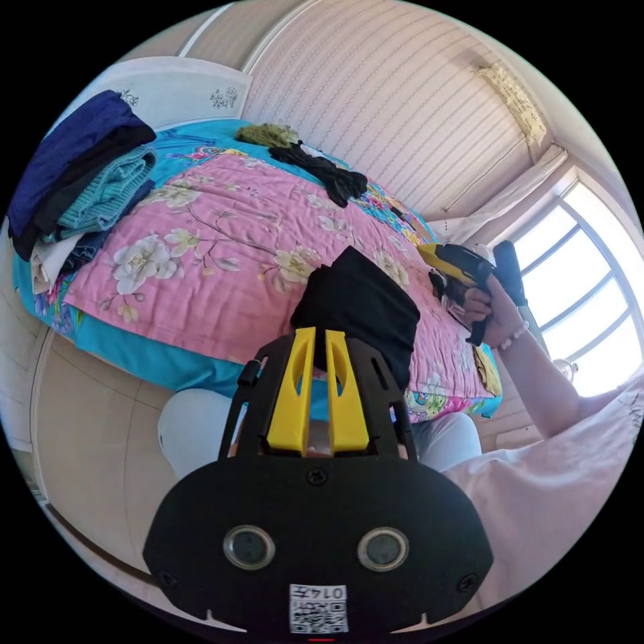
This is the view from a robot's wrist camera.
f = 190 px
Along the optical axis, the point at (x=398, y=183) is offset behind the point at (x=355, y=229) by 0.911 metres.
